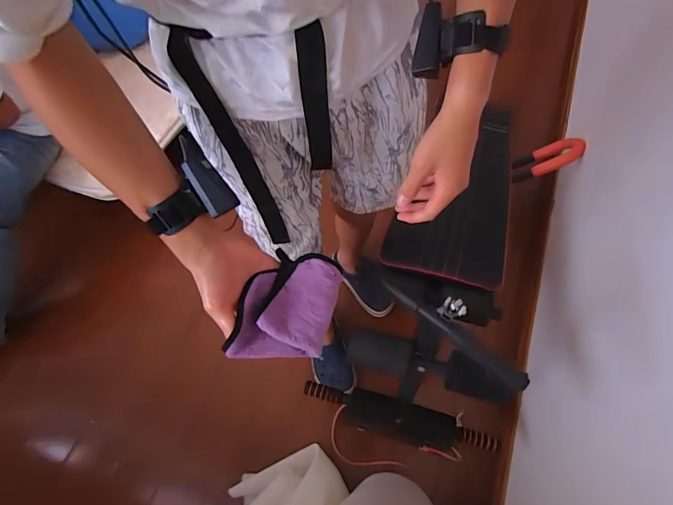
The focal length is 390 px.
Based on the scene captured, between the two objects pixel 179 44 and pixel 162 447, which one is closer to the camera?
pixel 179 44

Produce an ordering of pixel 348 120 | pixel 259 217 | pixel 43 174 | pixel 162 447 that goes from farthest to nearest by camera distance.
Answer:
pixel 162 447 → pixel 43 174 → pixel 259 217 → pixel 348 120

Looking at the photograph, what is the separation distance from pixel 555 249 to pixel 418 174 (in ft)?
3.249

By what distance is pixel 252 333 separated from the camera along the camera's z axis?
1.495 feet

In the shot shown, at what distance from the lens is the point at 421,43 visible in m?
0.428

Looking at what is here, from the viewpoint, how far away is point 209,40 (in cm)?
42.6

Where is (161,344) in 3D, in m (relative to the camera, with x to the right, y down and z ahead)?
(-0.749, 0.397, 1.676)

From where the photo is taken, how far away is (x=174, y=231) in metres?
0.441

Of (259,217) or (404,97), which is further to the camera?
(259,217)

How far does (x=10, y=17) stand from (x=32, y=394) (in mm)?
1433

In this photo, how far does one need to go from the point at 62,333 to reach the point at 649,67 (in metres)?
2.217

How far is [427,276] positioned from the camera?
0.853 meters

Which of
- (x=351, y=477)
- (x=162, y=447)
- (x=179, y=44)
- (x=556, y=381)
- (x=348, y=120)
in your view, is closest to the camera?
(x=179, y=44)

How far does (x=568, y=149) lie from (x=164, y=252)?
161.0cm

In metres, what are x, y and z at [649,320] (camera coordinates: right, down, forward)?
(0.530, 0.114, 0.632)

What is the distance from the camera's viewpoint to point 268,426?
1100 millimetres

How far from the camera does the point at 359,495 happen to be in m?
1.005

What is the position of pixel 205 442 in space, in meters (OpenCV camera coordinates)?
(-0.407, 0.593, 1.210)

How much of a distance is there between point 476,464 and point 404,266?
0.609 meters

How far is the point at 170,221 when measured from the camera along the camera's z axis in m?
0.435

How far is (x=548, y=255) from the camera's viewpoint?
1226 mm

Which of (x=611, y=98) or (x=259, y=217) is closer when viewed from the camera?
(x=259, y=217)

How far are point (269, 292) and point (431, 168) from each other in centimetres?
24.4
